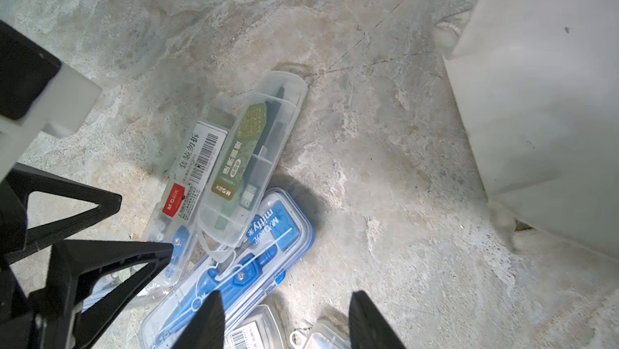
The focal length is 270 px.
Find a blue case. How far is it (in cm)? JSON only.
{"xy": [279, 234], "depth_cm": 19.5}
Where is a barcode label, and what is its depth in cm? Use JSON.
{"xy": [243, 346], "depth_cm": 19.7}
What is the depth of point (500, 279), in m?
0.17
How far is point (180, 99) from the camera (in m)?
0.27
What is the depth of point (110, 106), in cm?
29.6
